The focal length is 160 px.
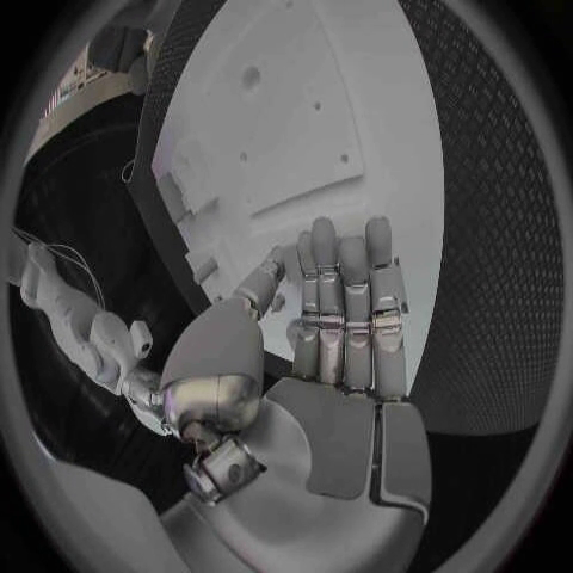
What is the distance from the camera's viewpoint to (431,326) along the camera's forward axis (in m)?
0.11

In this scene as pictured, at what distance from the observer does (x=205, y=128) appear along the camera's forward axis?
12.4 cm

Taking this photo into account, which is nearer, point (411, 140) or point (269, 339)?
point (411, 140)

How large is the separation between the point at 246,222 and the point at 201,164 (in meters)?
0.08

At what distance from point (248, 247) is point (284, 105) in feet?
0.42

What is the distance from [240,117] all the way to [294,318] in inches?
7.46

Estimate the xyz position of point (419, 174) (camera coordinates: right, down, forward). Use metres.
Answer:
(0.078, -0.054, 0.070)

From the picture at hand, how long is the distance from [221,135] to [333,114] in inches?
4.21

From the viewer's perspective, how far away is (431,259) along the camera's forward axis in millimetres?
90

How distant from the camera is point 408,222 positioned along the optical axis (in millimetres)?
88

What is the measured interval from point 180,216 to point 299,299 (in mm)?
190

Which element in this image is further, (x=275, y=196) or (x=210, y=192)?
(x=210, y=192)

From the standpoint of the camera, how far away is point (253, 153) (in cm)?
11.2

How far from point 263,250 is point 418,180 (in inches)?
5.59

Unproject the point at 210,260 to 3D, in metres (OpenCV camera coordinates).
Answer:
(-0.114, -0.029, 0.216)

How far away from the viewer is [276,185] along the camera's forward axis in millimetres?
118

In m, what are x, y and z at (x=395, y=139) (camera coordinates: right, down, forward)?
(0.062, -0.069, 0.068)

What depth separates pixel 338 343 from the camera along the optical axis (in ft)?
0.30

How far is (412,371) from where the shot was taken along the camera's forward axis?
152 millimetres

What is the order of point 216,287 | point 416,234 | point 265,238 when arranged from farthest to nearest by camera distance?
point 216,287 > point 265,238 > point 416,234

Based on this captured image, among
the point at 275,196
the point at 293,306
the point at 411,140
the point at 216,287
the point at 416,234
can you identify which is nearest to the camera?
the point at 411,140

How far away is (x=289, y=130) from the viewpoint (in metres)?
0.09

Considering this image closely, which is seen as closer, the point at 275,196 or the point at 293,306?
the point at 275,196
